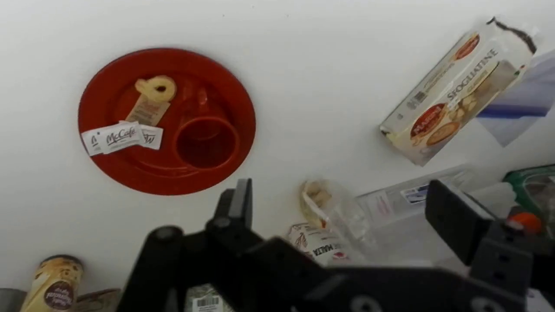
Along the viewing direction, how far away is the biscuit packet at pixel x=459, y=95? A rough figure will do. -> 0.53 metres
Farther one, the surface at x=384, y=225 or the surface at x=274, y=43? -> The surface at x=384, y=225
Where along the depth axis is the plate at pixel x=173, y=187, counting from the camera? A rough figure will do. -> 0.55 metres
How far is the surface at x=311, y=270 from me, looking through this camera? A rough figure will do. -> 0.09 metres
Is the surface at x=395, y=237 nearer to the point the photo was taken from than the surface at x=181, y=95? Reply YES or NO. -> NO
